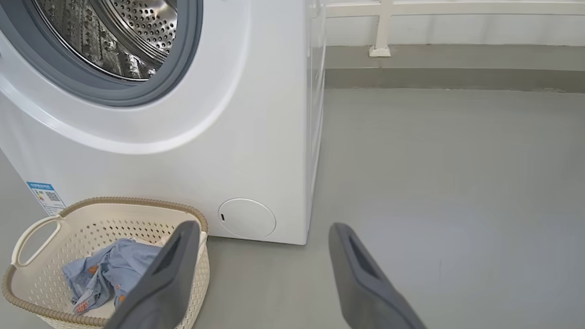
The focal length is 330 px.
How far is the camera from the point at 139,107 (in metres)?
0.479

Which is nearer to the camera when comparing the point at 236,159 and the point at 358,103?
the point at 236,159

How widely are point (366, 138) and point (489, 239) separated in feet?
1.287

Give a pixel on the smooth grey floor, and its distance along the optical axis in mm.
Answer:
[494,238], 623 mm

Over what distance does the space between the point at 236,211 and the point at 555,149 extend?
0.784m

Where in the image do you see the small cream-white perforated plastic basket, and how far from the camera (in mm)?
[120,201], 543 mm

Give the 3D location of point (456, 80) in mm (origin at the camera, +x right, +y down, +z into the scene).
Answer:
(528, -271, 1144)

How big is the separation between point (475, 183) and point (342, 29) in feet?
2.442

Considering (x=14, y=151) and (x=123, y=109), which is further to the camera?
(x=14, y=151)

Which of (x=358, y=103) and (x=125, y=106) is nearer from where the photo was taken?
(x=125, y=106)

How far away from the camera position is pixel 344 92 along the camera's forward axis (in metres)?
1.171

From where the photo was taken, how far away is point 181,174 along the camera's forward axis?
1.716ft

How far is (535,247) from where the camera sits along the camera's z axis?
60.4 cm

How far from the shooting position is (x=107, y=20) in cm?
54.2

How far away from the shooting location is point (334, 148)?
88.0 centimetres

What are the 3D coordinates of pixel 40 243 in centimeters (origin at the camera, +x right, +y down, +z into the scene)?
(-55.2, 17.4, 65.4)

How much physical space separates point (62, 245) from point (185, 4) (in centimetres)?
43.4

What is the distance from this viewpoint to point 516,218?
664 millimetres

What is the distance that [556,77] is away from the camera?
1.086 m
